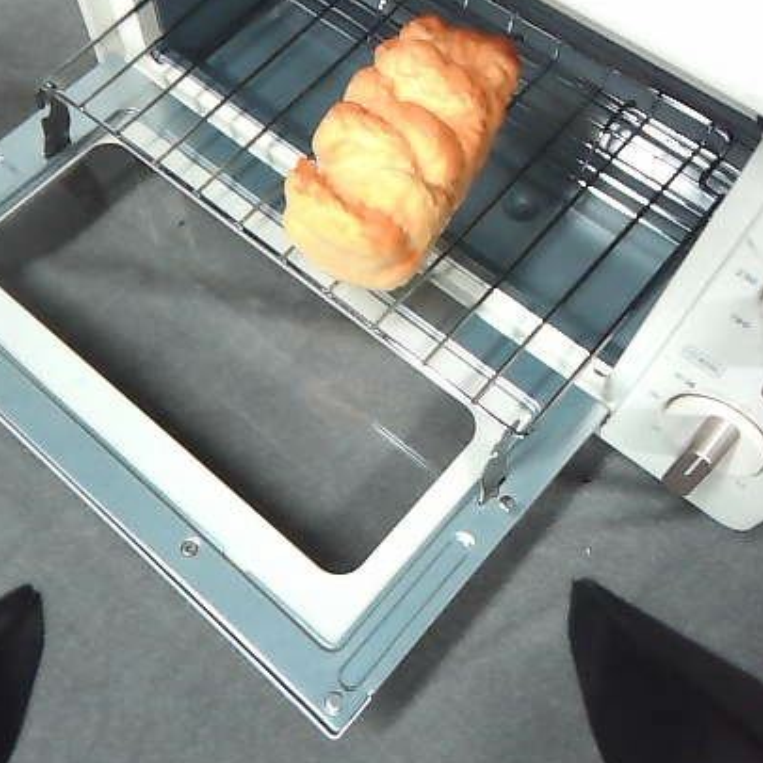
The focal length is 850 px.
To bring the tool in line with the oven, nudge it right.
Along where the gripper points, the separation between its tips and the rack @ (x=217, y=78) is 15 inches.
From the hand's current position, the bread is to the right.
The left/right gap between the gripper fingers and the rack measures 2 inches to the left.
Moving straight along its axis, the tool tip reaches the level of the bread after 8 inches.
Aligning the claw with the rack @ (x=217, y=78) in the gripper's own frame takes 2 inches to the left and 3 inches up.
